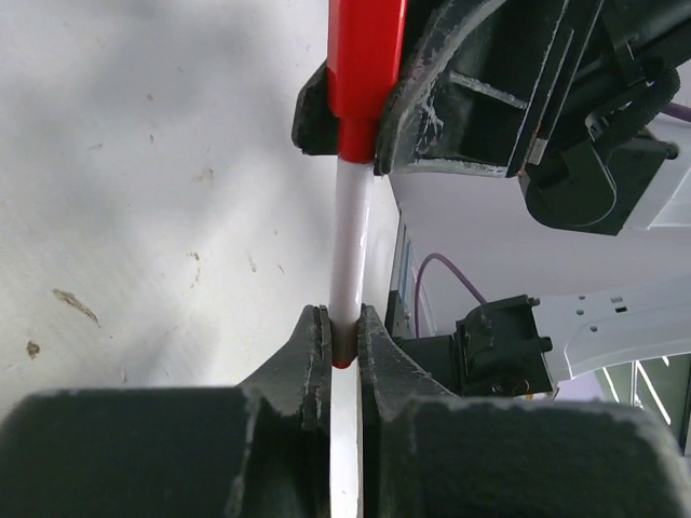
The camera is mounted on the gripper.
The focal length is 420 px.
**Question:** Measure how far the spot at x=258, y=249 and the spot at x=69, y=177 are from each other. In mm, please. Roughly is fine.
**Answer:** The Euclidean distance from the spot at x=258, y=249 to the spot at x=69, y=177 measures 105 mm.

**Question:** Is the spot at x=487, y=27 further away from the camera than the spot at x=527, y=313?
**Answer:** nope

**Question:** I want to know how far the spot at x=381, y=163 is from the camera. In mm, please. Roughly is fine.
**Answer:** Measured from the camera, the spot at x=381, y=163 is 89 mm away.

